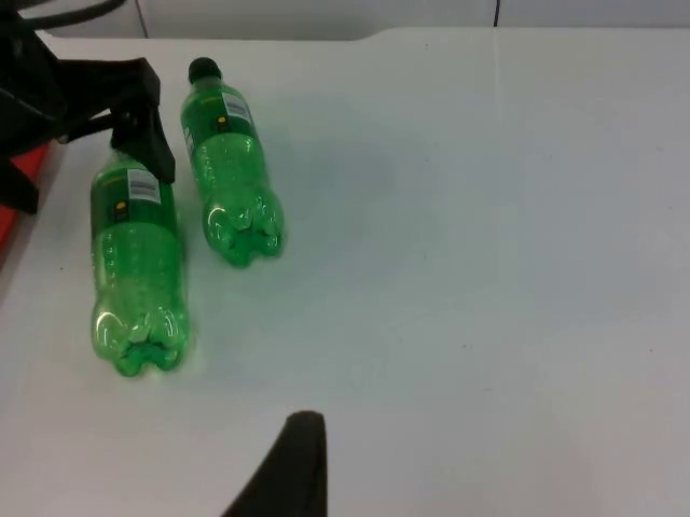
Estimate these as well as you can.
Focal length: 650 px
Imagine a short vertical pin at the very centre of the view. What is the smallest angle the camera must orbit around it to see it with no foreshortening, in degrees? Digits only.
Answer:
49
